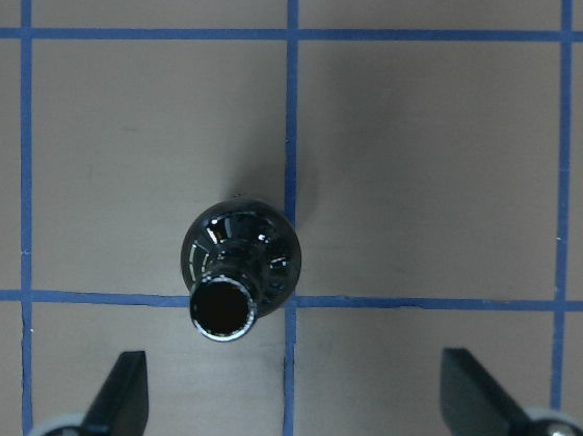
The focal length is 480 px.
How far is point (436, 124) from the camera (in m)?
0.426
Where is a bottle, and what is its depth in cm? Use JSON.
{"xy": [240, 249], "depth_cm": 25.3}
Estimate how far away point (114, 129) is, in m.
0.433
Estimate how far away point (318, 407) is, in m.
0.437
